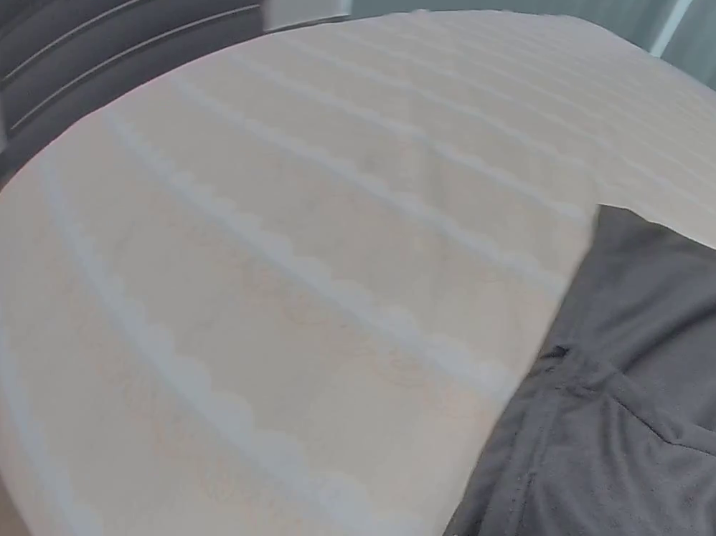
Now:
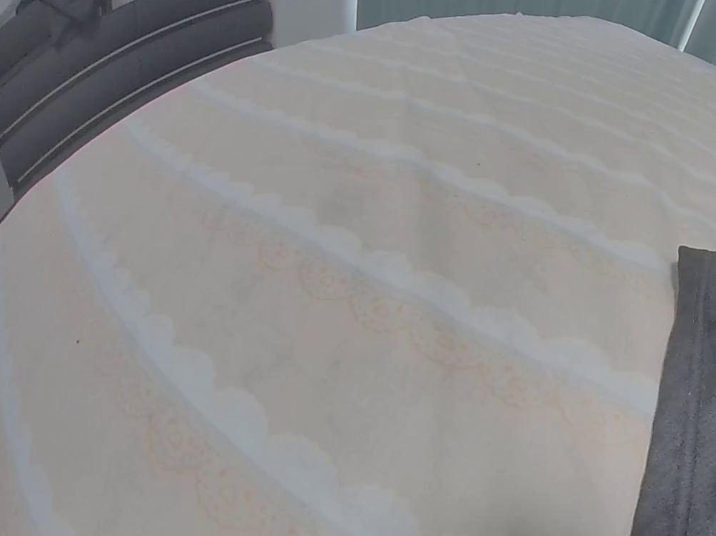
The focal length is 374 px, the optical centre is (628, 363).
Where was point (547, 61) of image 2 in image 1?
[525, 61]
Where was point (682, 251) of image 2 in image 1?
[600, 208]
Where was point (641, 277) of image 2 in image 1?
[569, 224]
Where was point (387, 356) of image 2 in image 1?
[408, 247]
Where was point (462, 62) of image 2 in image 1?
[454, 58]
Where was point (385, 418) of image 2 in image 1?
[406, 276]
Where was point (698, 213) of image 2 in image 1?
[623, 189]
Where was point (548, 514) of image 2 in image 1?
[493, 330]
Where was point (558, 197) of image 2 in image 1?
[520, 170]
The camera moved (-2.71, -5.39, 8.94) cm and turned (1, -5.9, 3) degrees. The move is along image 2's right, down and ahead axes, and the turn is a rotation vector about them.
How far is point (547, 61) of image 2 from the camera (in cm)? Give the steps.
Same point in image 1: (525, 61)
Lens distortion: too large to triangulate
Depth: about 39.0 cm
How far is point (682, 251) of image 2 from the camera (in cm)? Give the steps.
Same point in image 1: (600, 208)
Lens distortion: too large to triangulate
Depth: about 18.6 cm
